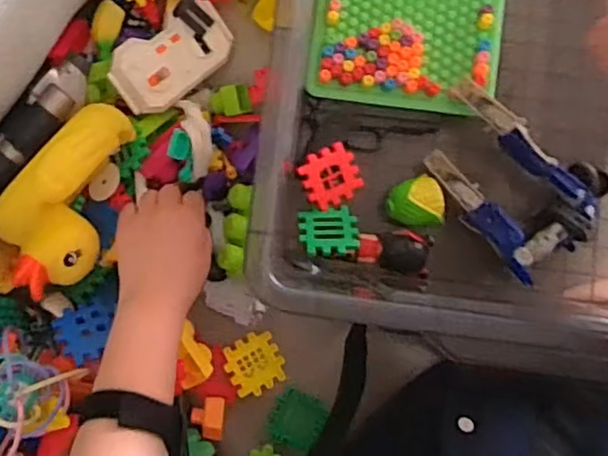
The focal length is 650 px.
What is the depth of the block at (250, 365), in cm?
61.2
